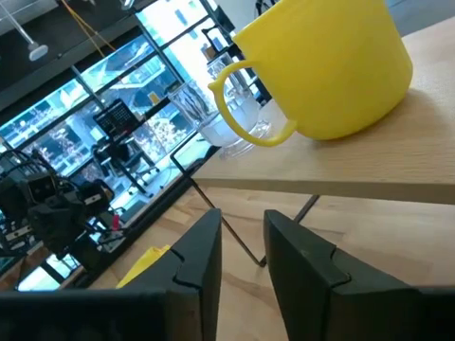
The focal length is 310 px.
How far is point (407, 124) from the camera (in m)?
0.167
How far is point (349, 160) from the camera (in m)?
0.173
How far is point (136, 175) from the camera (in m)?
4.756
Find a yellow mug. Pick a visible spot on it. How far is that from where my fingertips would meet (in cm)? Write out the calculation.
Where the fingertips would meet: pixel (250, 221), depth: about 10.9 cm
Yellow mug: pixel (321, 46), depth: about 15.9 cm
Forward = object depth - fingertip depth = 15.9 - 10.9 = 5.0 cm
Right of the fingertips: about 4.2 cm
Down from the fingertips: about -8.2 cm
Total distance = sqrt(forward^2 + right^2 + down^2) = sqrt(5.0^2 + 4.2^2 + (-8.2)^2) = 10.5 cm
